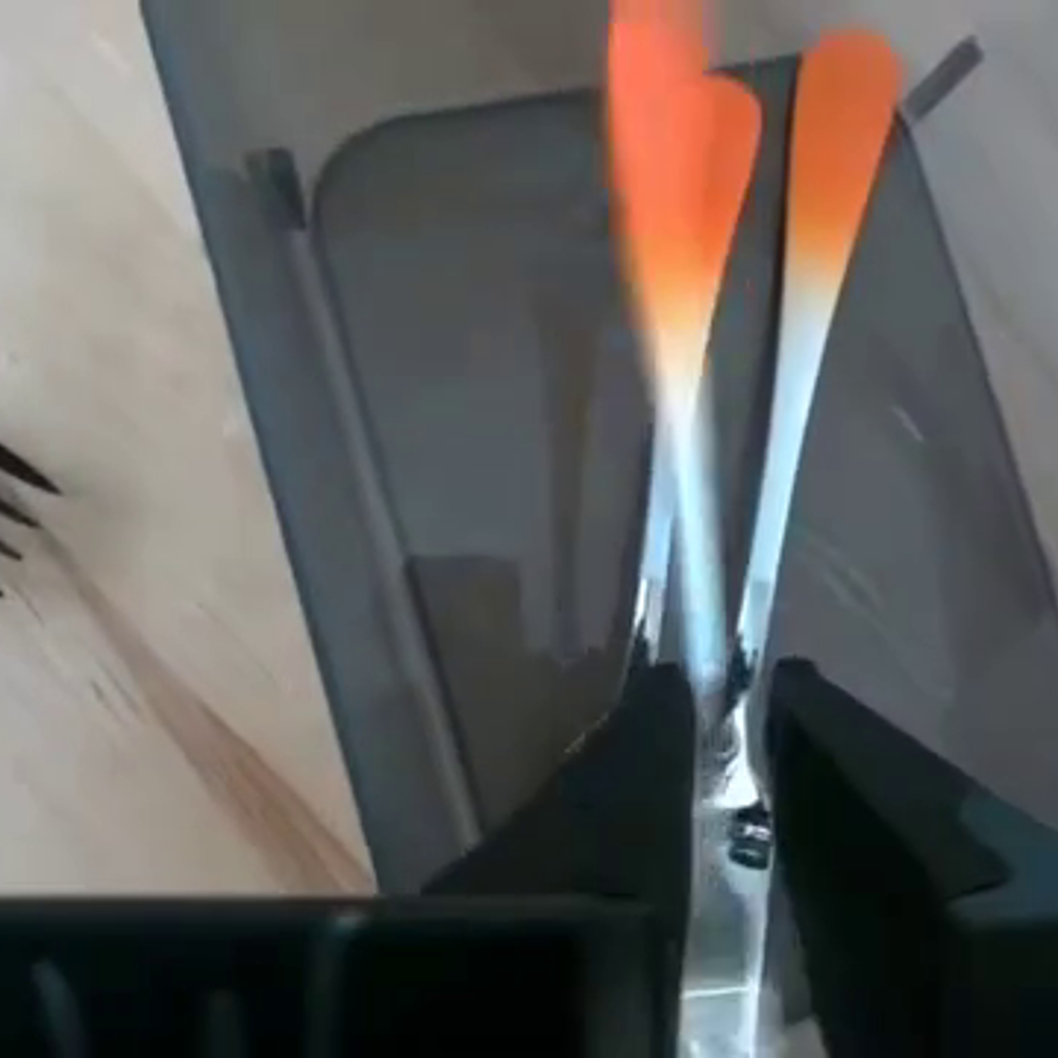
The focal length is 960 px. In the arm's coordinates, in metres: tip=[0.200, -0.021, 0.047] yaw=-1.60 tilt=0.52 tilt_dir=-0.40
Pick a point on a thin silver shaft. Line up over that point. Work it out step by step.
Thin silver shaft: pixel (703, 598)
Where the gripper would land: (635, 681)
Gap right in the image ≈ 0.010 m
Gap up in the image ≈ 0.015 m
Image right, in the arm's axes = (cos(yaw), sin(yaw)) = (cos(-1.60), sin(-1.60)) = (-0.029, -1.000)
Image up, in the arm's axes = (-sin(yaw), cos(yaw)) = (1.000, -0.029)
Move = gap right · image right + gap up · image up = 0.010 · (-0.029, -1.000) + 0.015 · (1.000, -0.029) = (0.015, -0.010) m
New position = tip + move = (0.200, -0.021) + (0.015, -0.010) = (0.215, -0.031) m
Length of the move = √(0.015² + (-0.010)²) = 0.018 m
Lined up to begin with (within 0.02 m)? 0.018 < 0.02, so yes
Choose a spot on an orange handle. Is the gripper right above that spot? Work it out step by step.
Orange handle: pixel (671, 160)
Where the gripper would land: (635, 681)
Gap right in the image ≈ 0.004 m
Gap up in the image ≈ 0.096 m
Image right, in the arm's axes = (cos(yaw), sin(yaw)) = (cos(-1.60), sin(-1.60)) = (-0.029, -1.000)
Image up, in the arm's axes = (-sin(yaw), cos(yaw)) = (1.000, -0.029)
Move = gap right · image right + gap up · image up = 0.004 · (-0.029, -1.000) + 0.096 · (1.000, -0.029) = (0.096, -0.007) m
New position = tip + move = (0.200, -0.021) + (0.096, -0.007) = (0.296, -0.028) m
Length of the move = √(0.096² + (-0.007)²) = 0.096 m
Lined up (within 0.02 m)? 0.096 ≥ 0.02, so no
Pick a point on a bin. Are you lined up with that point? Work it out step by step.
Bin: pixel (1038, 592)
Where the gripper would land: (635, 681)
Gap right in the image ≈ 0.083 m
Gap up in the image ≈ 0.018 m
Image right, in the arm's axes = (cos(yaw), sin(yaw)) = (cos(-1.60), sin(-1.60)) = (-0.029, -1.000)
Image up, in the arm's axes = (-sin(yaw), cos(yaw)) = (1.000, -0.029)
Move = gap right · image right + gap up · image up = 0.083 · (-0.029, -1.000) + 0.018 · (1.000, -0.029) = (0.016, -0.084) m
New position = tip + move = (0.200, -0.021) + (0.016, -0.084) = (0.216, -0.105) m
Length of the move = √(0.016² + (-0.084)²) = 0.086 m
Lined up (within 0.02 m)? 0.086 ≥ 0.02, so no
